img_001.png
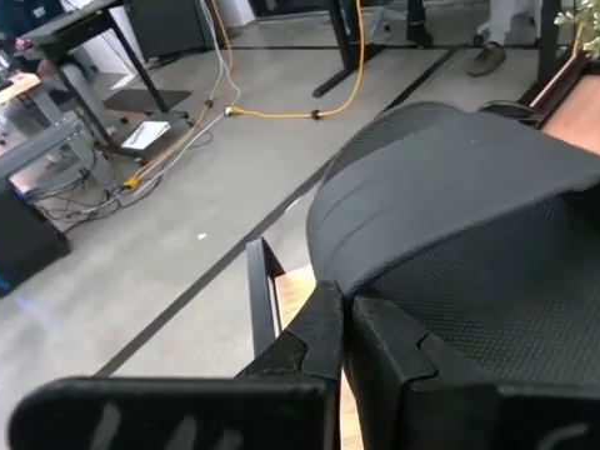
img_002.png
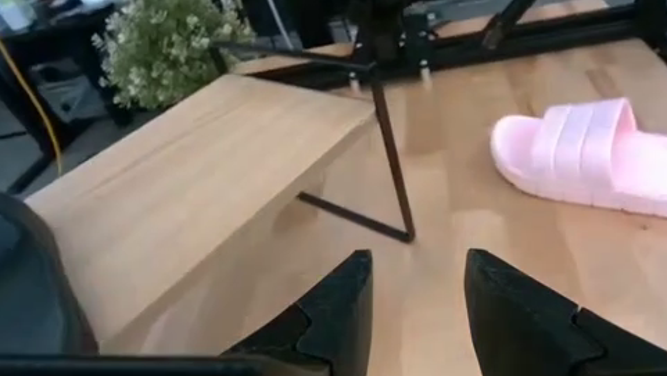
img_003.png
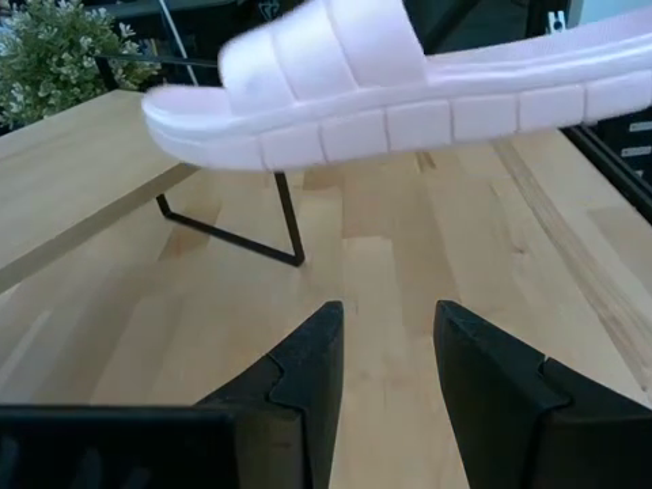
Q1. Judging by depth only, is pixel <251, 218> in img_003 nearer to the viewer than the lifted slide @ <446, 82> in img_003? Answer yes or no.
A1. no

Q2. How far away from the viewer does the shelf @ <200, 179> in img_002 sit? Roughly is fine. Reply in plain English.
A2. Around 0.32 meters.

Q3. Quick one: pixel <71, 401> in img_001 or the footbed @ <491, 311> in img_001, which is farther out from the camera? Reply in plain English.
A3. I think the footbed @ <491, 311> in img_001.

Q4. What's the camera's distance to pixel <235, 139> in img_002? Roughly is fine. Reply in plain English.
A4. Roughly 0.36 meters.

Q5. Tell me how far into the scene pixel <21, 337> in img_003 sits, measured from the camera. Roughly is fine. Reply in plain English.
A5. Maybe 0.41 meters.

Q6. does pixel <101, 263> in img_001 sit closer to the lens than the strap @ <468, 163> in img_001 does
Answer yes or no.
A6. no

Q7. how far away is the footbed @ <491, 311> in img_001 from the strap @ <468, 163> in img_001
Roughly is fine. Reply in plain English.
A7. Around 0.05 meters.

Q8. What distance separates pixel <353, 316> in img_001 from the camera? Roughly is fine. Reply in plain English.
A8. I'd say 0.08 meters.

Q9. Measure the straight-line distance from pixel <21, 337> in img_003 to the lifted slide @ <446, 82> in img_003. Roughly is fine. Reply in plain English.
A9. roughly 0.44 meters

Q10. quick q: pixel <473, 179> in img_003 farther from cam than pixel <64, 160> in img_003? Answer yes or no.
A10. yes

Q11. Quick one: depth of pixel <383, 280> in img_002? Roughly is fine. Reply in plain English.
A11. About 0.42 meters.

